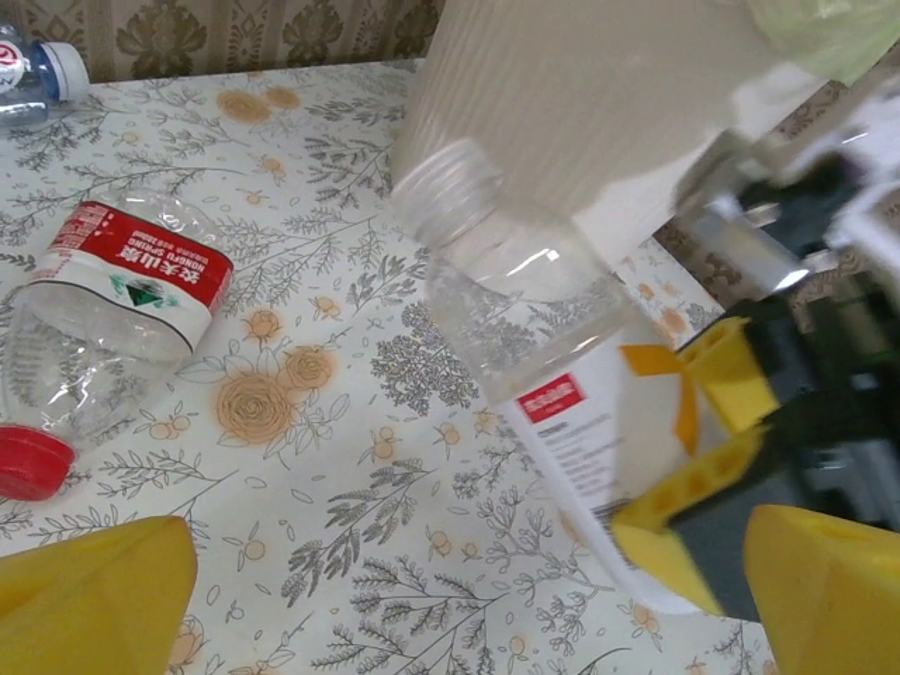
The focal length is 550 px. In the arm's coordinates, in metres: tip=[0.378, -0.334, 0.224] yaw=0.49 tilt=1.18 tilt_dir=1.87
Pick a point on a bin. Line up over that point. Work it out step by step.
Bin: at (563, 99)
Where the gripper would land: below the image
Gap right in the image ≈ 0.074 m
Gap up in the image ≈ 0.253 m
Image right, in the arm's axes = (cos(yaw), sin(yaw)) = (cos(0.49), sin(0.49)) = (0.882, 0.471)
Image up, in the arm's axes = (-sin(yaw), cos(yaw)) = (-0.471, 0.882)
Move = gap right * image right + gap up * image up = 0.074 * (0.882, 0.471) + 0.253 * (-0.471, 0.882) = (-0.054, 0.258) m
Goal = tip + move = (0.378, -0.334) + (-0.054, 0.258) = (0.324, -0.076) m
Distance to move = sqrt((-0.054)^2 + 0.258^2) = 0.264 m
Lined up before moving (within 0.02 m)? 0.264 >= 0.02, so no
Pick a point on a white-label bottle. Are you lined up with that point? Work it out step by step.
White-label bottle: at (513, 281)
Where the gripper would land: below the image
Gap right in the image ≈ 0.027 m
Gap up in the image ≈ 0.090 m
Image right, in the arm's axes = (cos(yaw), sin(yaw)) = (cos(0.49), sin(0.49)) = (0.882, 0.471)
Image up, in the arm's axes = (-sin(yaw), cos(yaw)) = (-0.471, 0.882)
Move = gap right * image right + gap up * image up = 0.027 * (0.882, 0.471) + 0.090 * (-0.471, 0.882) = (-0.019, 0.092) m
Goal = tip + move = (0.378, -0.334) + (-0.019, 0.092) = (0.359, -0.242) m
Distance to move = sqrt((-0.019)^2 + 0.092^2) = 0.094 m
Lined up (within 0.02 m)? 0.094 >= 0.02, so no
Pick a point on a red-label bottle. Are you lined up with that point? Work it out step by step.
Red-label bottle: at (120, 301)
Where the gripper would land: below the image
Gap right in the image ≈ -0.110 m
Gap up in the image ≈ 0.149 m
Image right, in the arm's axes = (cos(yaw), sin(yaw)) = (cos(0.49), sin(0.49)) = (0.882, 0.471)
Image up, in the arm's axes = (-sin(yaw), cos(yaw)) = (-0.471, 0.882)
Move = gap right * image right + gap up * image up = -0.110 * (0.882, 0.471) + 0.149 * (-0.471, 0.882) = (-0.167, 0.080) m
Goal = tip + move = (0.378, -0.334) + (-0.167, 0.080) = (0.211, -0.254) m
Distance to move = sqrt((-0.167)^2 + 0.080^2) = 0.185 m
Lined up (within 0.02 m)? 0.185 >= 0.02, so no
